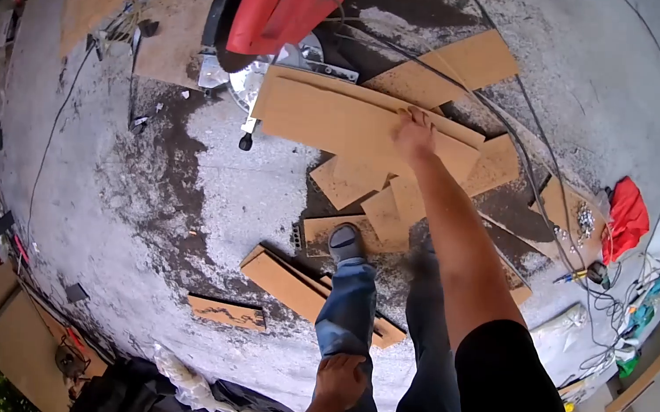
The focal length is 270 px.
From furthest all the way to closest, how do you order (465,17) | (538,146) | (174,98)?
(174,98)
(538,146)
(465,17)

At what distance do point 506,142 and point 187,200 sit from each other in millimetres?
1137

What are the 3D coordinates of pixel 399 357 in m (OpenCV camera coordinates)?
(0.356, 0.791, 1.239)

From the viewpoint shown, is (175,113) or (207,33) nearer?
(207,33)

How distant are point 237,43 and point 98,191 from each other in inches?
53.85

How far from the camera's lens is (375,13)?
2.083ft

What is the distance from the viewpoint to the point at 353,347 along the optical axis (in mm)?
584

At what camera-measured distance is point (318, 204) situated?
899mm

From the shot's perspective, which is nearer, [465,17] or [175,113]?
[465,17]

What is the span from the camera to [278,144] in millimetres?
826

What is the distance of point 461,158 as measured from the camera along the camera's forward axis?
65.9cm

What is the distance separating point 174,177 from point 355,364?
912mm

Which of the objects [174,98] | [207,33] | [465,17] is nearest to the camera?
[207,33]

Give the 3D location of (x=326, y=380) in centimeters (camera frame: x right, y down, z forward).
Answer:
(-1.4, 37.1, 49.7)

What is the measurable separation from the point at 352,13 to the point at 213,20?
1.645ft

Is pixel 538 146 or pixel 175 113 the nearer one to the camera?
pixel 538 146

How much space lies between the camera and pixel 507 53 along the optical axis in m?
0.597

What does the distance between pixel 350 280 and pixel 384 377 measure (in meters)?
0.941

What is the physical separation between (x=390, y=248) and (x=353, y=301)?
25.5 cm

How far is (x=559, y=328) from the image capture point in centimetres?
99.4

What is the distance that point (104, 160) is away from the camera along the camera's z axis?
96.4cm

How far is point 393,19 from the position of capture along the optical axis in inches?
24.90

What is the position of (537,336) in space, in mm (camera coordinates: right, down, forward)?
(1146, 704, 1049)
